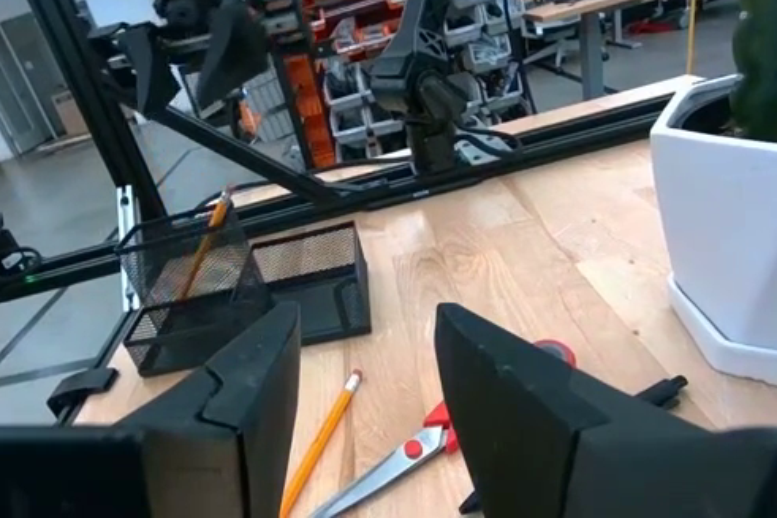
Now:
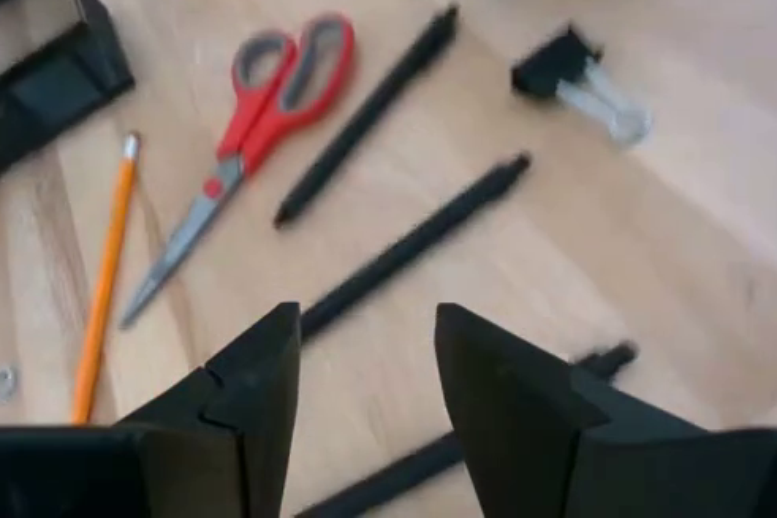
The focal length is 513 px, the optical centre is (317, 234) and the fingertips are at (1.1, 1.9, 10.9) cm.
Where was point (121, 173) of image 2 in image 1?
[337, 400]
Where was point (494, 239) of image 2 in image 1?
out of view
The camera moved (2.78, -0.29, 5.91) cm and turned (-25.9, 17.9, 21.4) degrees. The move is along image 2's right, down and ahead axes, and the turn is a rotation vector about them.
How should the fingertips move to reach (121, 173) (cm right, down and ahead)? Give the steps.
Match in image 1: (337, 400)
Lens distortion: small
Without the rotation = (337, 400) rotated by (25.9, -17.9, -21.4) degrees = (193, 179)
Shift in x = 193 − 121 = 72 px
Pixels from centre = 193 − 317 = -124 px
Depth = (focal length × move right − pixels from centre × move ahead) / shift = (513 × 2.78 − (-124) × 5.91) / 72 = (1426.14 − (-732.84)) / 72 = 2158.98 / 72 = 30.0 cm
Right of the camera = (x − centre x) × depth / focal length = (121 − 317) × 30.0 / 513 = -11.5 cm
Down from the camera = (y − centre y) × depth / focal length = (173 − 234) × 30.0 / 513 = -3.6 cm
From the fingertips = (right, down, depth) − fingertips = (-11.5, -3.6, 30.0) − (1.1, 1.9, 10.9) = (-12.6, -5.5, 19.1) cm
Would closing now pinch that exact spot? no
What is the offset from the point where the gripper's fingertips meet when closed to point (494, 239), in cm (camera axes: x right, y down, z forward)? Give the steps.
Match in image 1: out of view, so can't triangulate
Depth by eye ≈ 20.2 cm
Right of the camera = (x − centre x) × depth / focal length = (494 − 317) × 20.2 / 513 = 7.0 cm
Down from the camera = (y − centre y) × depth / focal length = (239 − 234) × 20.2 / 513 = 0.2 cm
From the fingertips = (right, down, depth) − fingertips = (7.0, 0.2, 20.2) − (1.1, 1.9, 10.9) = (5.9, -1.7, 9.3) cm
Would closing now pinch that exact spot? no
